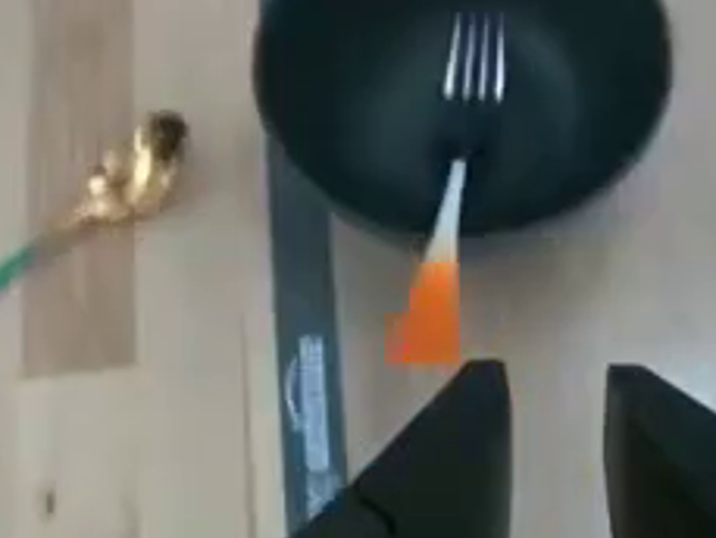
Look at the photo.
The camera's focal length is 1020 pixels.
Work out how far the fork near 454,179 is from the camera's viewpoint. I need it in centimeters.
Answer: around 38.7 centimeters
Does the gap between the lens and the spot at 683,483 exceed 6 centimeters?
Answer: yes
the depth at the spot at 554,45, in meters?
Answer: around 0.408 meters
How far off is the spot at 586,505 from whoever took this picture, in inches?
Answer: around 14.4 inches
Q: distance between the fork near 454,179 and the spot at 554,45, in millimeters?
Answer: around 75 millimeters
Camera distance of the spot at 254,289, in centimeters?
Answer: around 41.0 centimeters
